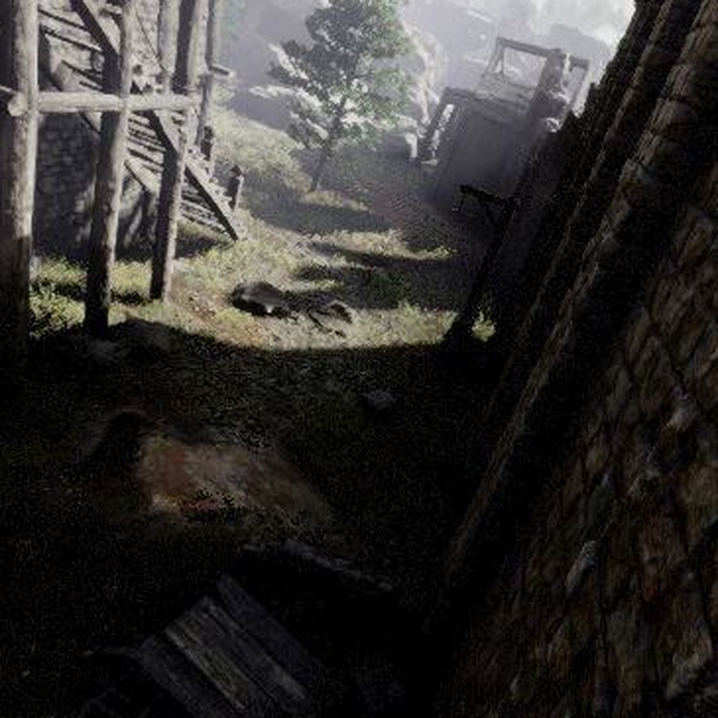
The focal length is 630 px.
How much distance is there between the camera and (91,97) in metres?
11.1

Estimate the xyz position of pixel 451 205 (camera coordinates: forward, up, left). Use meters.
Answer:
(31.86, 7.78, -4.85)

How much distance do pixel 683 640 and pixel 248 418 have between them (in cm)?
1173

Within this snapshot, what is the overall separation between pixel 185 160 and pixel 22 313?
544 centimetres

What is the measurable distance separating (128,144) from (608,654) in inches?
644

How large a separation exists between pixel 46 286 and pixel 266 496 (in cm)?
731

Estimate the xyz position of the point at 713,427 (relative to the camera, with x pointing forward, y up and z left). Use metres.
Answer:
(2.36, -0.28, -1.42)

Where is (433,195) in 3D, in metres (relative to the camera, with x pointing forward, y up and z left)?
(31.75, 8.22, -3.93)

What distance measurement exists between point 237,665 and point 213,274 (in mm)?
12023

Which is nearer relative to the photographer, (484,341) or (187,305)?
(187,305)

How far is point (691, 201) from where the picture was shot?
5.27 meters

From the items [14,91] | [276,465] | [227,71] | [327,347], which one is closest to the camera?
[14,91]

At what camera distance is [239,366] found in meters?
14.9

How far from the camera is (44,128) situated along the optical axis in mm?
13556

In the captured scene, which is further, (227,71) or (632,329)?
(227,71)

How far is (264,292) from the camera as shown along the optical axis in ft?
57.5

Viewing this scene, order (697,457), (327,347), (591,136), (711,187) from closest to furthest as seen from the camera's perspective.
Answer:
1. (697,457)
2. (711,187)
3. (591,136)
4. (327,347)

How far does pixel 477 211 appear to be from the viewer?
31.5m

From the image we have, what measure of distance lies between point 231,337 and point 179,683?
30.4 feet

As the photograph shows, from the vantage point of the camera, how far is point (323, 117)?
3474 centimetres

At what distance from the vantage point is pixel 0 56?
9.36 metres

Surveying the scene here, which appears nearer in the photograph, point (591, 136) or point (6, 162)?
point (6, 162)

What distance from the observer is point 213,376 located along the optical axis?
46.6 feet
